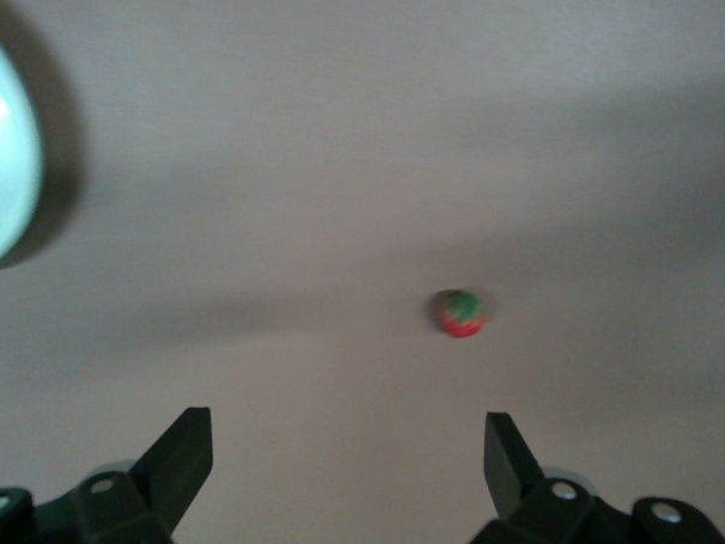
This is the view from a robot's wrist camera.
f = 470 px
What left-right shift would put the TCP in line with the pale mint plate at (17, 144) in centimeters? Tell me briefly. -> Maybe 21.2 cm to the left.
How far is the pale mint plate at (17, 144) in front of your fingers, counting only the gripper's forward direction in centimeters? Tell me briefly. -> 13.0 cm in the pointing direction.
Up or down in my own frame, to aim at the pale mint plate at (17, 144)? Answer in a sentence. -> Nudge it up.
